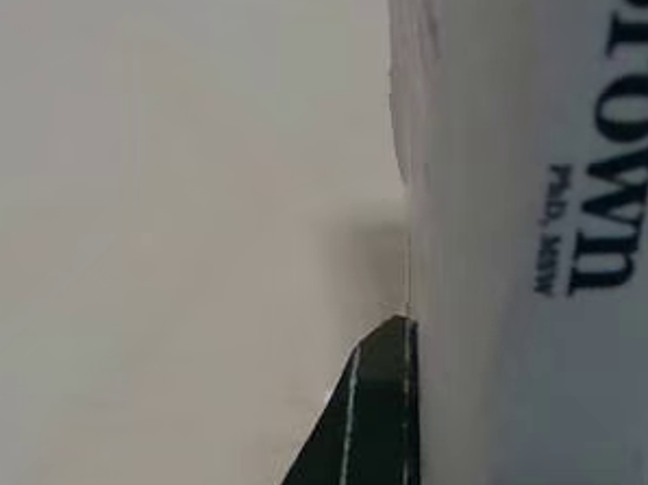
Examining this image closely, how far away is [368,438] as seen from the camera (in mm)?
76

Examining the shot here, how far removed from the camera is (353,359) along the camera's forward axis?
86 millimetres

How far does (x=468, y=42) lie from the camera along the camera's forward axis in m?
0.049

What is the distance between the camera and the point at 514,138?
0.157 ft

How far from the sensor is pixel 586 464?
0.183 ft

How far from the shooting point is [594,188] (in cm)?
4.8

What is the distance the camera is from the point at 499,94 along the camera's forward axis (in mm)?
48
